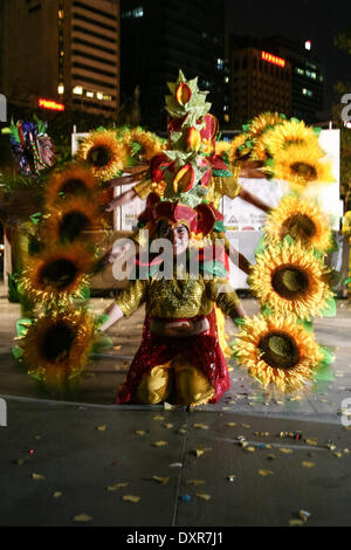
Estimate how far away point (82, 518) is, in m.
2.678
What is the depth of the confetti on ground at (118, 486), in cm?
302.7
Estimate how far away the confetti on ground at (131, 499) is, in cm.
287.7
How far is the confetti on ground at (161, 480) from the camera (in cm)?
309.5
